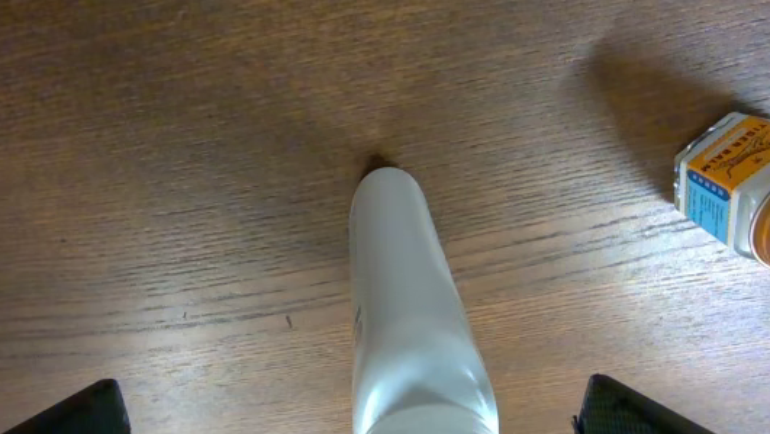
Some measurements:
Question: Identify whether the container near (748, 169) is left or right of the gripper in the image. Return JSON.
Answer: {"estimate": "right"}

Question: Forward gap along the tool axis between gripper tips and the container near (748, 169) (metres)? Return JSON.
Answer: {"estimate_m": 0.068}

